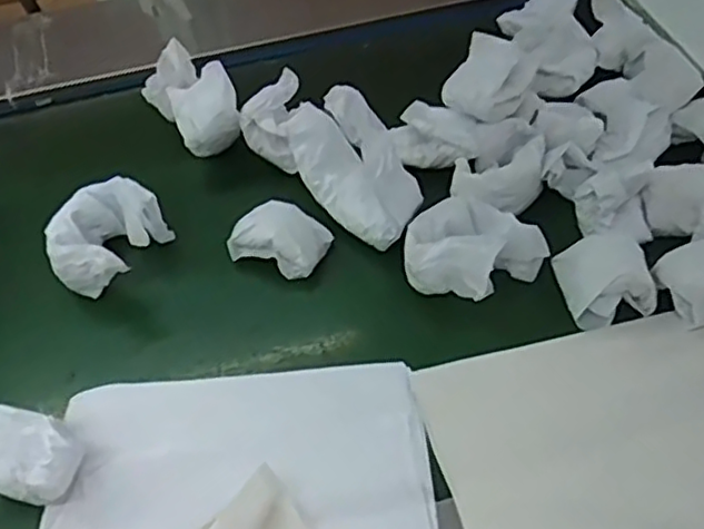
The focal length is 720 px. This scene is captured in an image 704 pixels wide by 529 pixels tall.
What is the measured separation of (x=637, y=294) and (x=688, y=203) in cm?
14.2

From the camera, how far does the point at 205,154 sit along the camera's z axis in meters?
0.94

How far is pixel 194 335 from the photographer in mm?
808

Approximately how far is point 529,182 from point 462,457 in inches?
14.16

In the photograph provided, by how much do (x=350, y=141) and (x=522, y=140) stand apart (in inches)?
8.42

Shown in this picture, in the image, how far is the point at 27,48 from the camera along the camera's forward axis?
1158 millimetres

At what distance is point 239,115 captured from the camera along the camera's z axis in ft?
3.04

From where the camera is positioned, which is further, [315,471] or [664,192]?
[664,192]

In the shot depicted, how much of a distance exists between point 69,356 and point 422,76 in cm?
64.5

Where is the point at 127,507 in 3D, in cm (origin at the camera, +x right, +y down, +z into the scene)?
(-20.0, 21.6, 64.5)

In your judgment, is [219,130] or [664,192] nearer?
[664,192]

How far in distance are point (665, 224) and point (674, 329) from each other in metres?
0.14

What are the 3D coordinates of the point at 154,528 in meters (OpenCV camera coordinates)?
(-0.171, 0.228, 0.626)

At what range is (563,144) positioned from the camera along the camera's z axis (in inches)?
33.78

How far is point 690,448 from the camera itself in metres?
0.64

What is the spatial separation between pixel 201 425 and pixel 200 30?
1838 millimetres

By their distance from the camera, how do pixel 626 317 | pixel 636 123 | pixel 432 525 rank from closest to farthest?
pixel 432 525 → pixel 626 317 → pixel 636 123

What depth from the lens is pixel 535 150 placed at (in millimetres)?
869

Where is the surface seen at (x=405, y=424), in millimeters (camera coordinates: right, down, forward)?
(52, 156, 699)

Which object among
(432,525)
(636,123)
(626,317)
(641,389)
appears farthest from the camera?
(636,123)

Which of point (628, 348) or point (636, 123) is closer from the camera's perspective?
point (628, 348)

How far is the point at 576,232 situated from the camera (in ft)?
2.74

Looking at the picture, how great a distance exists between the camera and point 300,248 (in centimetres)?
81.4
